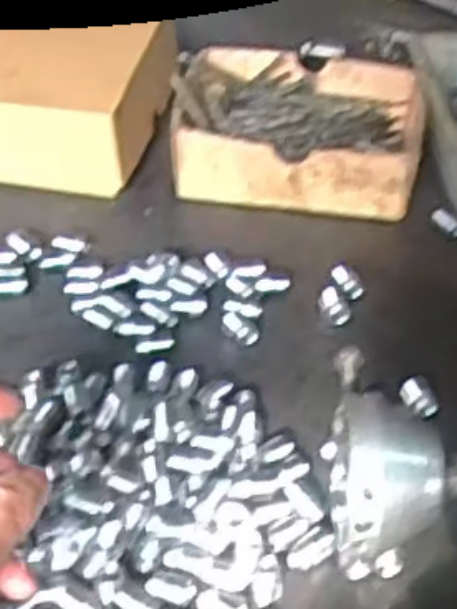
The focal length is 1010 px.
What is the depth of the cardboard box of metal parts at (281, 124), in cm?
71.9
